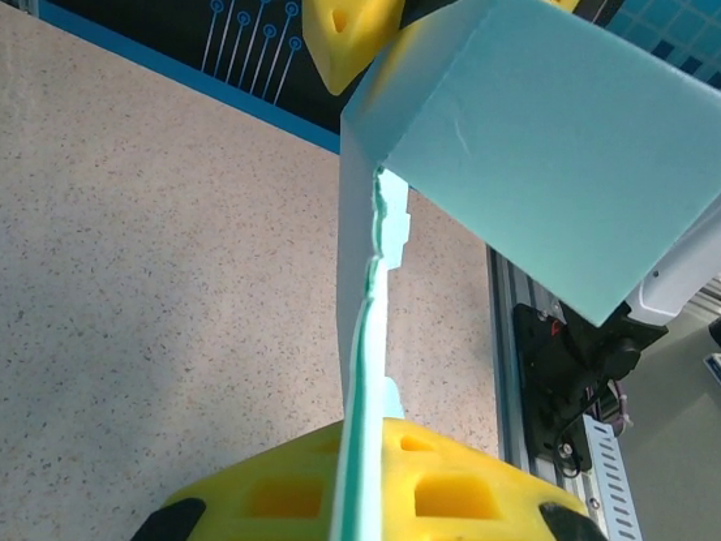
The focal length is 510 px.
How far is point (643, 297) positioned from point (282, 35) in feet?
1.759

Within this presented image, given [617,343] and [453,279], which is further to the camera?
[453,279]

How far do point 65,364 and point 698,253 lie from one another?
493 millimetres

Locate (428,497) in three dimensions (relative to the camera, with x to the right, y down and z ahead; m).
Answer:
(0.010, 0.032, 0.072)

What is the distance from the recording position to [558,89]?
0.255ft

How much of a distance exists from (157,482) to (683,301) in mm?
442

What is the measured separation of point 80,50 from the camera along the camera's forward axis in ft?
2.037

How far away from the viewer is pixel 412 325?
0.537 meters

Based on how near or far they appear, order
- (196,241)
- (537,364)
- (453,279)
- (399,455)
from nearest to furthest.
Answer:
1. (399,455)
2. (196,241)
3. (537,364)
4. (453,279)

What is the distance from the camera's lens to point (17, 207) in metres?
0.438

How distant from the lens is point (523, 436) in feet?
1.626

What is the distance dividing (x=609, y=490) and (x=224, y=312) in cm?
40.7

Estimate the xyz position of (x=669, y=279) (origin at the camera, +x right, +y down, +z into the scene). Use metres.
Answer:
(0.260, 0.008, 0.422)

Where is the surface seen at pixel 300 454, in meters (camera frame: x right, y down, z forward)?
(-0.009, 0.027, 0.076)

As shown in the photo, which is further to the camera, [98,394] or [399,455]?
[98,394]

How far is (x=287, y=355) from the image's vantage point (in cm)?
45.1

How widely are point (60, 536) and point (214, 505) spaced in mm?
317

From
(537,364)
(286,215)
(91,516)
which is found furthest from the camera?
(286,215)

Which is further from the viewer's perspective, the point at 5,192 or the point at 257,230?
the point at 257,230

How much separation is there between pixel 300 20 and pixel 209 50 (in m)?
0.142

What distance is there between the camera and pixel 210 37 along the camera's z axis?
68.2 centimetres

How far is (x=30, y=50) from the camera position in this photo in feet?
1.915

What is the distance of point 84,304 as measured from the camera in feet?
1.331
